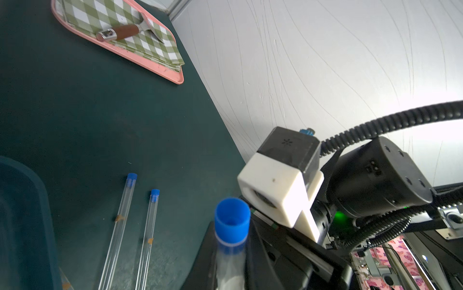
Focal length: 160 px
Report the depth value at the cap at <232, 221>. 6.6cm
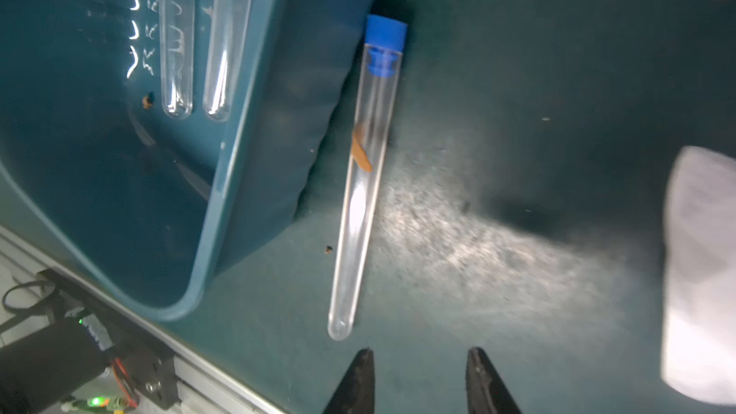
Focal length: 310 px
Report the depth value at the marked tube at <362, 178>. 15.2cm
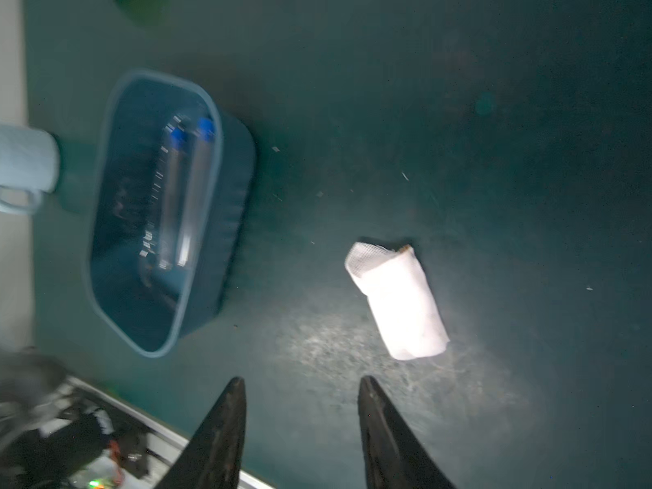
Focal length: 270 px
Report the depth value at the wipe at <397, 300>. 21.5cm
